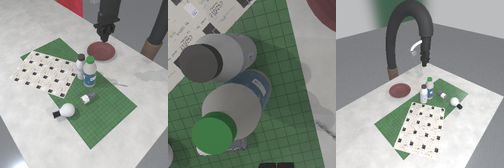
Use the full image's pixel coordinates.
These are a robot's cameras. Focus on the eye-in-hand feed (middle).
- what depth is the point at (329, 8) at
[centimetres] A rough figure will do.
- About 26 centimetres
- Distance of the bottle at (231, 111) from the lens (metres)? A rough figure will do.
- About 0.19 metres
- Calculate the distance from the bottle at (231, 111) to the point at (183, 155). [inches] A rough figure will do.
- About 8 inches
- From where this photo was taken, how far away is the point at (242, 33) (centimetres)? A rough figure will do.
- About 30 centimetres
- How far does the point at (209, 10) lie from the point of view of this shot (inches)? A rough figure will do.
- About 12 inches
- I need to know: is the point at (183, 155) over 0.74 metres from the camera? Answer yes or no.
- No
